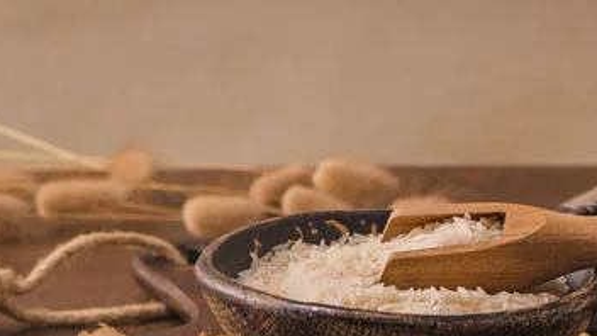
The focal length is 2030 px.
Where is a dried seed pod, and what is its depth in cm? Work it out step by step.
Location: (80, 197)
Opposite edges: (36, 201), (129, 194)
Apparent size = √((129 − 36)² + (201 − 194)²) = 93 px
True size ≈ 4.4 cm
Depth = focal length × true size / apparent size = 2030 × 4.4 / 93 = 96.0 cm
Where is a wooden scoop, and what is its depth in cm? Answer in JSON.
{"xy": [521, 246], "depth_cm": 67.3}
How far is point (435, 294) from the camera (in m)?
0.662
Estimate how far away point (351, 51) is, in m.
1.258
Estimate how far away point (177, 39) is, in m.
1.245
